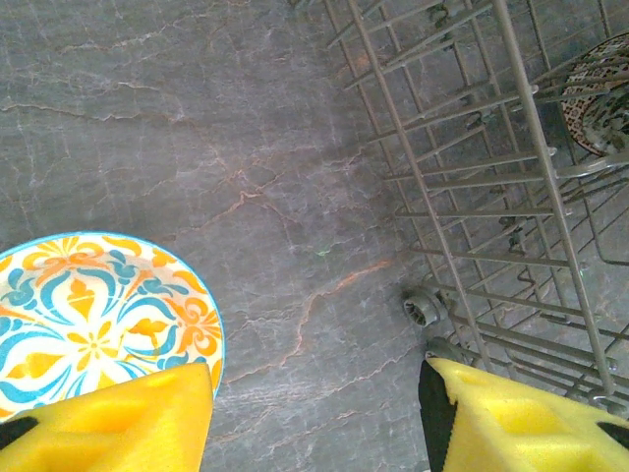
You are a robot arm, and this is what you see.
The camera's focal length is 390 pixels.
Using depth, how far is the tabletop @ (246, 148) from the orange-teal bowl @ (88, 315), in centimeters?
14.5cm
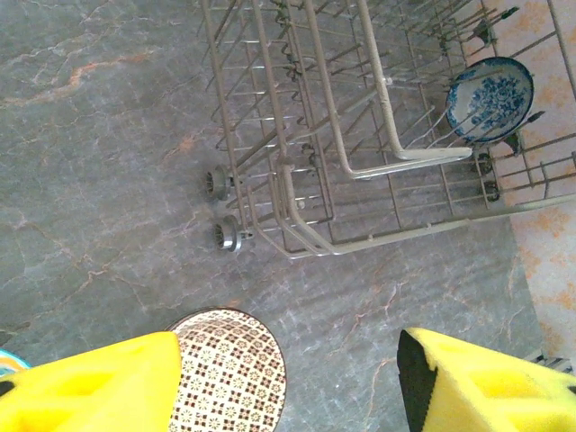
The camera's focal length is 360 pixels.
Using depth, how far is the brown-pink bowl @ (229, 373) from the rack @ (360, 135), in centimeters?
34.2cm
